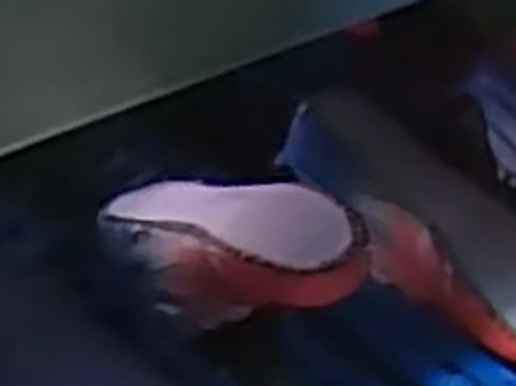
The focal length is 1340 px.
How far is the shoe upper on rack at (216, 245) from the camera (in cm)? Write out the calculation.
Edge pixels: (101, 224), (364, 224)
Physical size ~ 16.1 cm
Apparent size = 364 - 101 = 263 px
Distance from the camera = focal length * physical size / apparent size = 1340 * 16.1 / 263 = 82.0 cm
